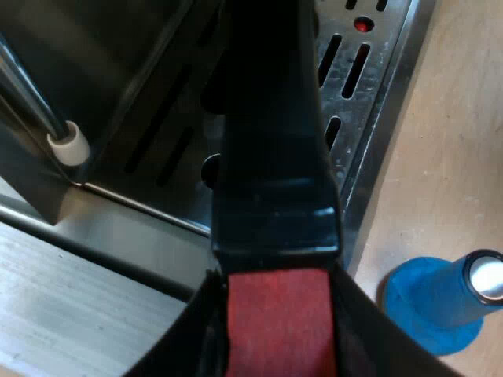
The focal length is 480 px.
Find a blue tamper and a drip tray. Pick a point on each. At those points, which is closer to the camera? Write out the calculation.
Blue tamper: pixel (440, 301), depth ~ 21.4 cm
Drip tray: pixel (370, 71), depth ~ 24.6 cm
Depths: 21.4 < 24.6
Answer: blue tamper
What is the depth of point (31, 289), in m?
0.198
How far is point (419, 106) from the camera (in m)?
0.309
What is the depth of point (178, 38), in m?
0.248
